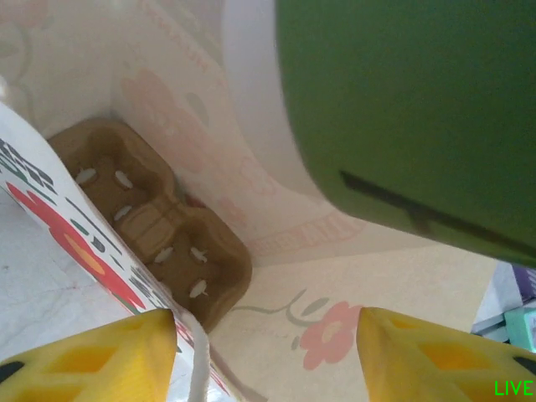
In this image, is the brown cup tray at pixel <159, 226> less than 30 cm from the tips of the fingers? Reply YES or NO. YES
